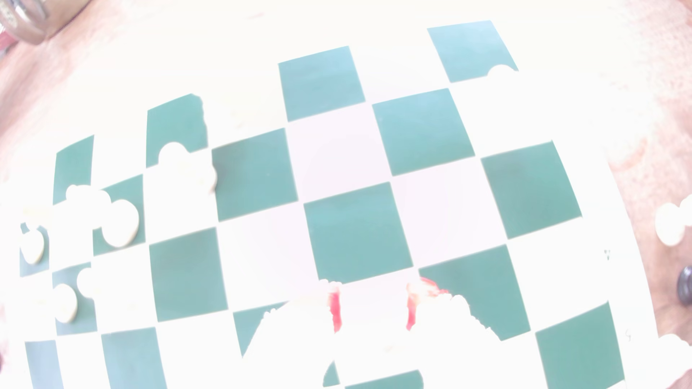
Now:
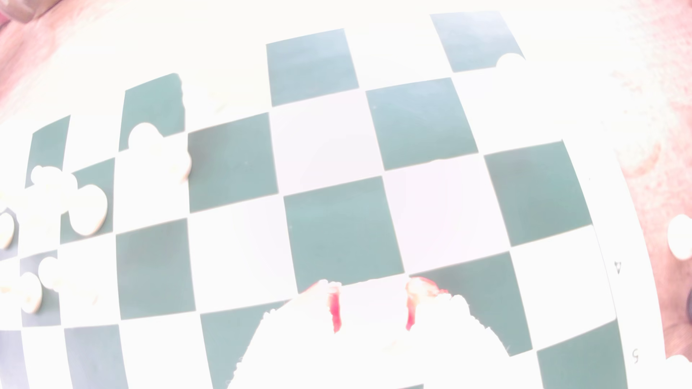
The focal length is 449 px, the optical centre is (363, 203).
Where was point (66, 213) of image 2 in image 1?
[99, 228]
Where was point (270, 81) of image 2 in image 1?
[284, 98]
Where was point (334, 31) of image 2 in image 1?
[340, 49]
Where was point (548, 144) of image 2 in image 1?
[538, 145]
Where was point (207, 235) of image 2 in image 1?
[235, 241]
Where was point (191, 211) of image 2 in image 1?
[220, 220]
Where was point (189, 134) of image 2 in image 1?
[213, 150]
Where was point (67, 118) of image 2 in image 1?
[91, 137]
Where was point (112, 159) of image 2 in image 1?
[141, 175]
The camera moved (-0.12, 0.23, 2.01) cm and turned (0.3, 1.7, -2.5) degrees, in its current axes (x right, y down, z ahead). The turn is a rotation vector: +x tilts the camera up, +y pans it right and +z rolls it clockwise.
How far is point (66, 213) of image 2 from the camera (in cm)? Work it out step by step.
Same point in image 1: (99, 228)
Lens distortion: too large to triangulate
Estimated depth ≈ 16.5 cm
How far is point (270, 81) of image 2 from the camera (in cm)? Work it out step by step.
Same point in image 1: (284, 98)
Lens distortion: too large to triangulate
Estimated depth ≈ 18.1 cm
